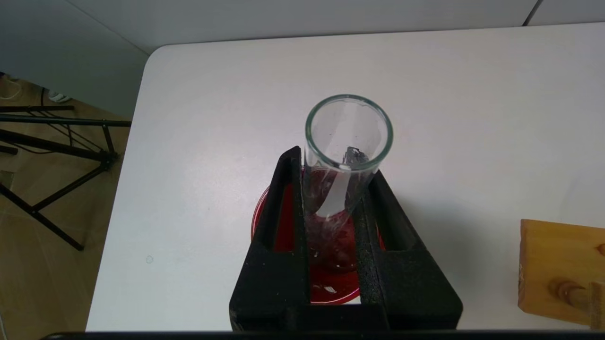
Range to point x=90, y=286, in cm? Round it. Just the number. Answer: 128
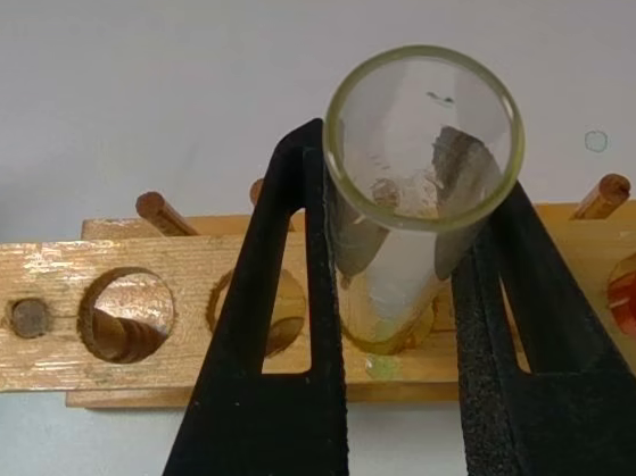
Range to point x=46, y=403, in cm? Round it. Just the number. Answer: 26
